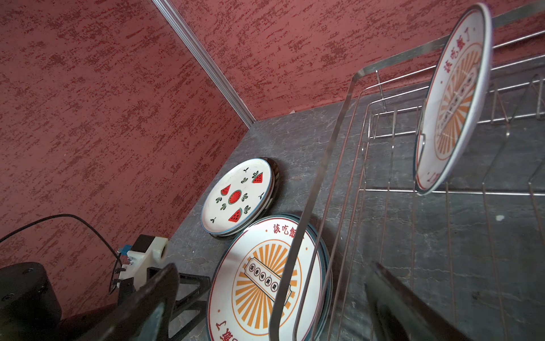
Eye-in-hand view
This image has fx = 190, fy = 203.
**Question:** Say the dish rack located at 458,242 is blown rightward. Does it drift toward the edge or the middle of the image?
**Answer:** The edge.

**Question:** If the camera swivels sideways, in which direction, left or right, does the dish rack located at 458,242 get centred before it is lost?
**Answer:** Right.

